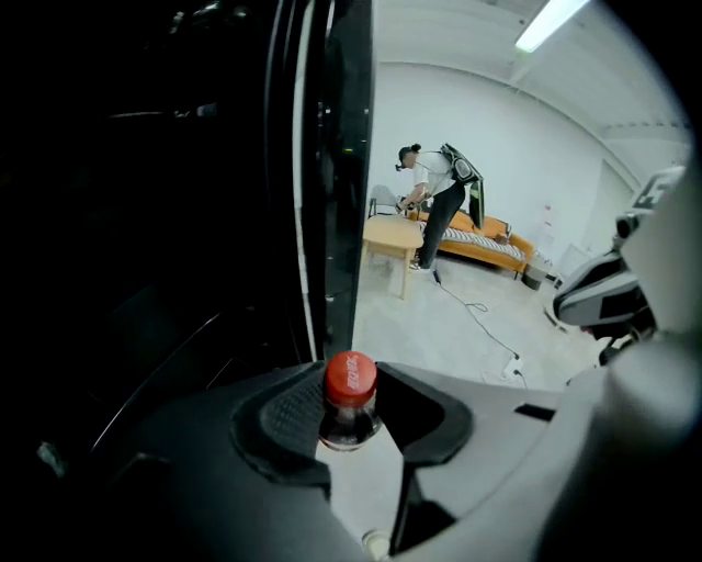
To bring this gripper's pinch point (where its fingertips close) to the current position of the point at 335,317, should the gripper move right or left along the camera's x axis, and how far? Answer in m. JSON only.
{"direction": "left", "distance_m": 0.025}

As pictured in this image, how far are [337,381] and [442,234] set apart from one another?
1796mm

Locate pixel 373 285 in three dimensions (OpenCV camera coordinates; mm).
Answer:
(208, 45, 1471)

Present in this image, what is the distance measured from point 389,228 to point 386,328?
851 millimetres

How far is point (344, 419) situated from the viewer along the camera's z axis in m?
0.085

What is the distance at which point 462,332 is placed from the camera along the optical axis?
1.047 m

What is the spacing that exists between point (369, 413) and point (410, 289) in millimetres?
1480

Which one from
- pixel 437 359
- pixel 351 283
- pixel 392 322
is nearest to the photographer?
pixel 351 283

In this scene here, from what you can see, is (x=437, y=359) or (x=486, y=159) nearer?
(x=437, y=359)

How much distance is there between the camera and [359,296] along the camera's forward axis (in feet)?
4.368

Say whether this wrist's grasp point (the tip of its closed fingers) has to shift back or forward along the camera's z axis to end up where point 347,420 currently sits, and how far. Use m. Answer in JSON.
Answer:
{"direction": "back", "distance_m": 0.024}

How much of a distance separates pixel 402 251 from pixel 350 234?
3.597 ft

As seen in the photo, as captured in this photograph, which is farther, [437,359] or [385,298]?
[385,298]

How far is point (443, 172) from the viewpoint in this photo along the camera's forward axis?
1.195 meters

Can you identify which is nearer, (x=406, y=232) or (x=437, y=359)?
(x=437, y=359)

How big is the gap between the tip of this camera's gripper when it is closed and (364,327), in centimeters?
98.9

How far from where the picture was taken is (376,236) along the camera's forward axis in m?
1.162

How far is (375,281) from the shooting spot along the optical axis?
5.056 ft

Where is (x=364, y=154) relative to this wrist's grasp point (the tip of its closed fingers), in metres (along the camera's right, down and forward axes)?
(0.003, -0.149, -0.003)

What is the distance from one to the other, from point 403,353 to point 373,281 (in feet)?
2.530

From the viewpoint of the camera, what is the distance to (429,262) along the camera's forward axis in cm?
168.7

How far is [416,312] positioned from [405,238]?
1.857 ft

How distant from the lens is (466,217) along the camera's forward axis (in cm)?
205.2

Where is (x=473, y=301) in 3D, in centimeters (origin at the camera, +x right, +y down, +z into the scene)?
(116.9, 19.4, 135.9)

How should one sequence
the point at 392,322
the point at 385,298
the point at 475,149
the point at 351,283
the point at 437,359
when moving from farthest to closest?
1. the point at 475,149
2. the point at 385,298
3. the point at 392,322
4. the point at 437,359
5. the point at 351,283

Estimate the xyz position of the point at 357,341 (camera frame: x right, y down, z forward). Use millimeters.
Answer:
(41, 368, 962)

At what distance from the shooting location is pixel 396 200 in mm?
2275
